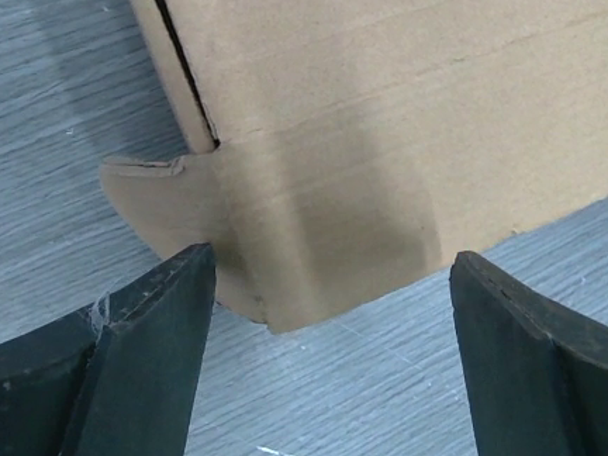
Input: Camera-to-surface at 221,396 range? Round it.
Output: roughly 21 cm
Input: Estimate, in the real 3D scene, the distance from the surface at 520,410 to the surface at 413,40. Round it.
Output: roughly 10 cm
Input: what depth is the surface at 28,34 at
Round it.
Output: roughly 18 cm
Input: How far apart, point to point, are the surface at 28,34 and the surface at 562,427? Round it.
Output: roughly 18 cm
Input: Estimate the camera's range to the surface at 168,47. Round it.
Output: roughly 13 cm
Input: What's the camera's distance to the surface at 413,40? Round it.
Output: roughly 14 cm
